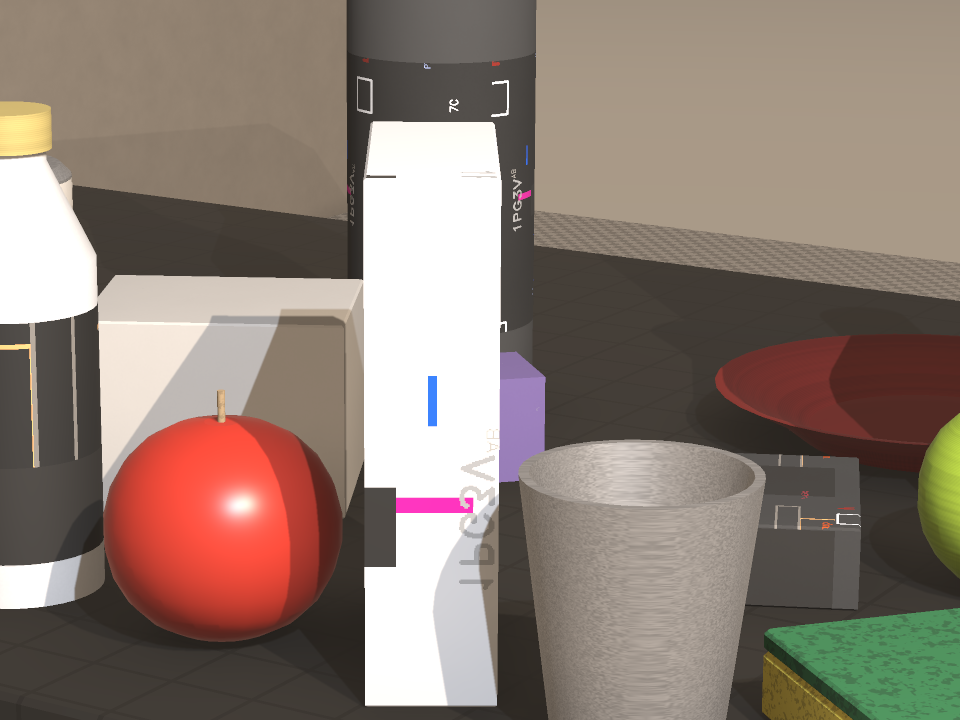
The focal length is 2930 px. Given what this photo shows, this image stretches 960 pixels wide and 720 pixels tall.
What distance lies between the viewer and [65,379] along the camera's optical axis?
0.96 m

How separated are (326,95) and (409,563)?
5.27 meters

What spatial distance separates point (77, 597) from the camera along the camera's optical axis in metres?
0.98

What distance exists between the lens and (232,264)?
1.48m

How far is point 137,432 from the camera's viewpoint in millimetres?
1060

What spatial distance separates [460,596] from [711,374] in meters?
0.42

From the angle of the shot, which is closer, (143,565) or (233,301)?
(143,565)

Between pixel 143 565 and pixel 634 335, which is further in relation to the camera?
pixel 634 335

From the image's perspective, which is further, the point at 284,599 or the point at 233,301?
the point at 233,301

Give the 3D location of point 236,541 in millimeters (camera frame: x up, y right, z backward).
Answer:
(-56, -75, -900)

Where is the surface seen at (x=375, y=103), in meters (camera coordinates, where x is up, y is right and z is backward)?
(0.101, -0.041, -1.153)

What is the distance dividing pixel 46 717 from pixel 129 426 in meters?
0.20

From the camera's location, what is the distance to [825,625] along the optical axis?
0.87 meters

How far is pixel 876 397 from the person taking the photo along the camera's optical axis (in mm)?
1221

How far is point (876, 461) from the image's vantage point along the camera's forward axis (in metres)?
1.13

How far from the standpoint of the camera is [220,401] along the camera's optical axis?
3.038ft

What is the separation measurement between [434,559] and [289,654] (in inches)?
3.18
